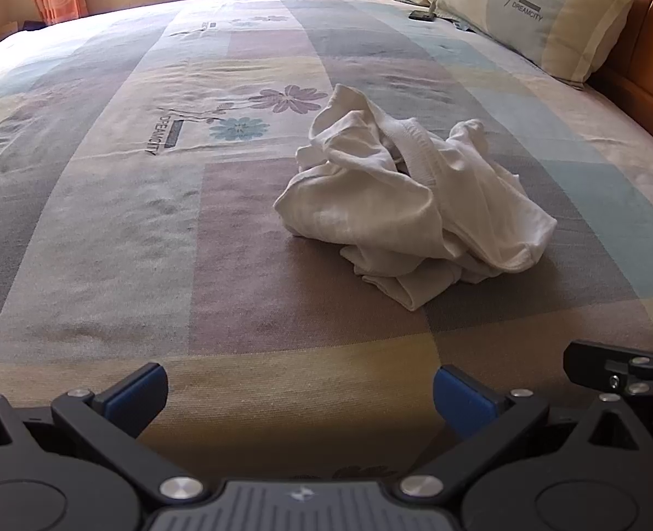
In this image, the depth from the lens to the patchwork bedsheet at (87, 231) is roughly 32.9 cm.
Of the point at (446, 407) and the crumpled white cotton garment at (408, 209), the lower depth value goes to the point at (446, 407).
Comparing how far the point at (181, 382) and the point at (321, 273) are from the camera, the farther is the point at (321, 273).
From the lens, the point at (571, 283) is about 32.9 cm away.
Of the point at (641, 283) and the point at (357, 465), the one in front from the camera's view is the point at (357, 465).
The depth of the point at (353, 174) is 28.5 cm.
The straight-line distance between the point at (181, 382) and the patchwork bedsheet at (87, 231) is 18.6 cm.
